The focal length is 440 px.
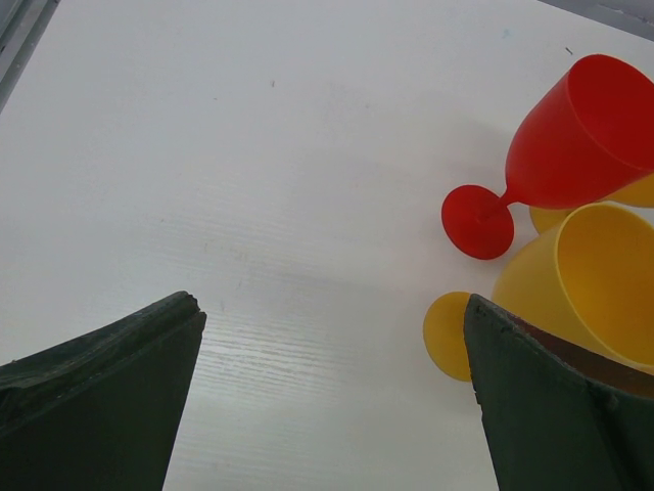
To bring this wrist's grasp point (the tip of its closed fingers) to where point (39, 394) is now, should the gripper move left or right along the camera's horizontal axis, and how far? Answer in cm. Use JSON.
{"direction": "left", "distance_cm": 4.8}

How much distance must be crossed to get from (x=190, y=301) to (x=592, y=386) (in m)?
0.11

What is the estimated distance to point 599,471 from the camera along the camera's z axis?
0.07 meters

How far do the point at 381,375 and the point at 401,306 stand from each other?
2.31 inches

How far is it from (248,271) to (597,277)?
9.46 inches

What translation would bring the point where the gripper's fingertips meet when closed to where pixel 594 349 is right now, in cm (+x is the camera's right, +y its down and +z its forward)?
(12.4, 3.1, 5.2)

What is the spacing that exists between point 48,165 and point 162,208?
91mm

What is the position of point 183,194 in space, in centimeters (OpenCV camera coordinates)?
(-11.4, -4.0, 35.9)

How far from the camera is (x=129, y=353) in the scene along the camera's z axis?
102 mm

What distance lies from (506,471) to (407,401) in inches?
9.47

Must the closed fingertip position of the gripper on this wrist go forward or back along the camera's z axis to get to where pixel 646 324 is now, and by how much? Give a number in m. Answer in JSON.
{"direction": "forward", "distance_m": 0.085}

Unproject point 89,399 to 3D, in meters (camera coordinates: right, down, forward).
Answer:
(-0.046, 0.030, 0.087)

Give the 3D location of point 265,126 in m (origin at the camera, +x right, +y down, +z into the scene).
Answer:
(-0.054, -0.106, 0.397)

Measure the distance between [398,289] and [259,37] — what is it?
0.904 ft

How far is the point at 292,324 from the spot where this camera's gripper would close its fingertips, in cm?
19.7

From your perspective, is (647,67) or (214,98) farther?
(647,67)

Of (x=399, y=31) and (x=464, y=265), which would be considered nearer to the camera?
(x=464, y=265)

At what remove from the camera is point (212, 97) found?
1.299 feet

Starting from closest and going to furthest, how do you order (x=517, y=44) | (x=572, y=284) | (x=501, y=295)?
1. (x=501, y=295)
2. (x=572, y=284)
3. (x=517, y=44)

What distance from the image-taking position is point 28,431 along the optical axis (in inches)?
2.80

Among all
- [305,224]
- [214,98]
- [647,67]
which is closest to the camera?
[305,224]

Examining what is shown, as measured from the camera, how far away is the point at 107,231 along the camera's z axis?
33.6 cm

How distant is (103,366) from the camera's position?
0.301ft

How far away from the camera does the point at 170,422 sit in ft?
0.41

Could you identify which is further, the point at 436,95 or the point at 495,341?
the point at 436,95

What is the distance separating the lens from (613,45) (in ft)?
1.79

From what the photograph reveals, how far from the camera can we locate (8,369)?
0.09 metres
